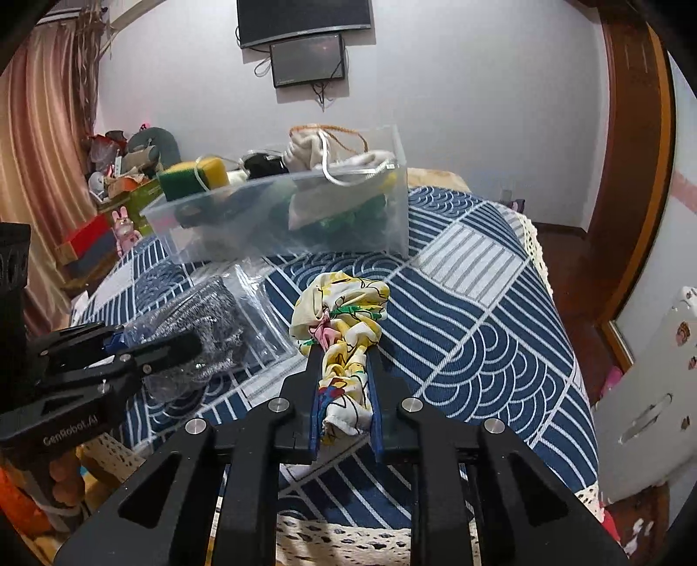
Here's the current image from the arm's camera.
Now find how far the point at (198, 83) is from the point at (195, 88). In mm, please. Number only. 37
Now find how far the point at (152, 398) is from the point at (559, 333). In mm, please. Number only. 281
Now find how far the point at (462, 160) is from the point at (396, 402). In mm, please. Number only. 1681
